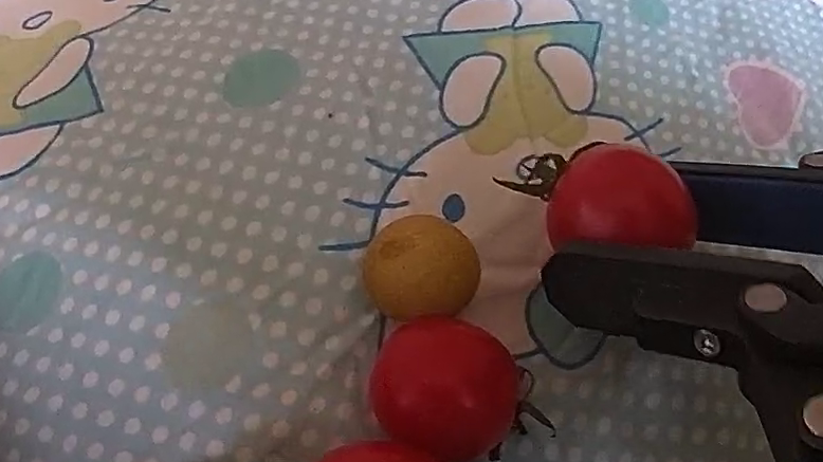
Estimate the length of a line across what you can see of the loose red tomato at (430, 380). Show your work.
Actual span ≈ 2.8 cm
Edges: (378, 357), (514, 418)
Span in the image = √((514 − 378)² + (418 − 357)²) = 149 px
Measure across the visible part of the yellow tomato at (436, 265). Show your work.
Actual span ≈ 2.4 cm
Edges: (362, 274), (480, 260)
Span in the image = √((480 − 362)² + (274 − 260)²) = 119 px
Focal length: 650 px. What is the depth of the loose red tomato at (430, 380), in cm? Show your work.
Depth = focal length × actual span / span in the image = 650 × 2.8 / 149 = 12.2 cm
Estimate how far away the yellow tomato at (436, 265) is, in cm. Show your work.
Depth = focal length × actual span / span in the image = 650 × 2.4 / 119 = 13.1 cm
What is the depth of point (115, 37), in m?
0.163
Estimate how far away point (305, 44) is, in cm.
16.8
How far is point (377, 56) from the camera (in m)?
0.168
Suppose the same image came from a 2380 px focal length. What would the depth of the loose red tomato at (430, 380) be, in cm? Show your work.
Depth = focal length × actual span / span in the image = 2380 × 2.8 / 149 = 44.7 cm
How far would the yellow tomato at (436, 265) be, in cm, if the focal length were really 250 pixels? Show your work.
Depth = focal length × actual span / span in the image = 250 × 2.4 / 119 = 5.0 cm
